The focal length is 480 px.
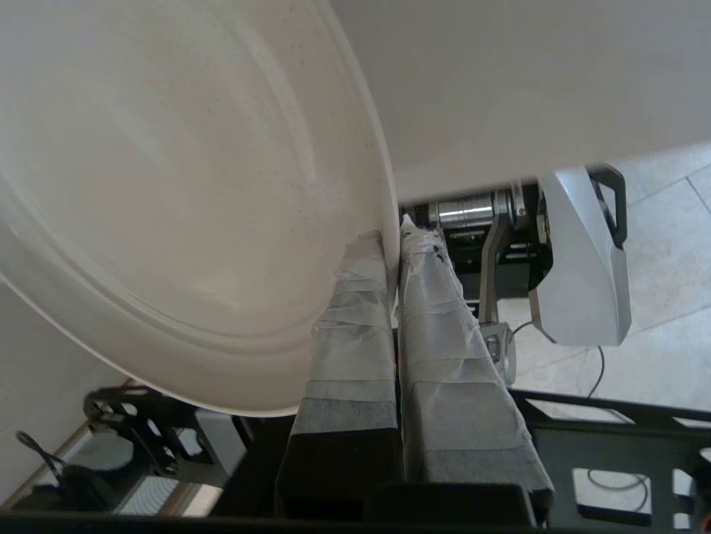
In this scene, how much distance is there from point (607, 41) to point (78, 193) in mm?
230

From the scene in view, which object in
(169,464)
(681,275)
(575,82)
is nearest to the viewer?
(575,82)

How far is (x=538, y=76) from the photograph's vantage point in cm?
20.1

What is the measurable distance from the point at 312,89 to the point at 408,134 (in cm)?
10.0

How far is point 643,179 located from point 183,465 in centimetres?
106.3

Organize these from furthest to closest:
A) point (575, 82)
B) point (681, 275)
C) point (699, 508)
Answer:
point (681, 275) > point (699, 508) > point (575, 82)

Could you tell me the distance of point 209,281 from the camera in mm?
218

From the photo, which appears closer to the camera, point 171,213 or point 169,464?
point 171,213

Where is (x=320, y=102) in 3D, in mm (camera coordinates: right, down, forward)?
(-11, -50, 144)

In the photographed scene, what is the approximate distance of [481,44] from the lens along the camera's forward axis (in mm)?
202

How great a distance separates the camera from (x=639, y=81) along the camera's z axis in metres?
0.189

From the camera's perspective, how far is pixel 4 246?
0.207 meters

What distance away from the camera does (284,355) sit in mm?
205

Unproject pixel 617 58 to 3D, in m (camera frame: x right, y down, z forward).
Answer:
(0.104, -0.082, 0.188)

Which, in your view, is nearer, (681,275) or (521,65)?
(521,65)

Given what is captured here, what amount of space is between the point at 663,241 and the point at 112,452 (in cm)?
118.1

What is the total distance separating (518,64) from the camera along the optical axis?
201mm

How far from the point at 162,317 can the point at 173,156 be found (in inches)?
3.04

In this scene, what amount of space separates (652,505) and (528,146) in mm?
331

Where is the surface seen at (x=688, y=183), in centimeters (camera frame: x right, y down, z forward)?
(71.5, -17.9, 101.9)

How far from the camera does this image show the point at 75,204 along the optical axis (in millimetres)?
212

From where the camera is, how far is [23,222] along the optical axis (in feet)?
0.687

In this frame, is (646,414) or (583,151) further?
(646,414)
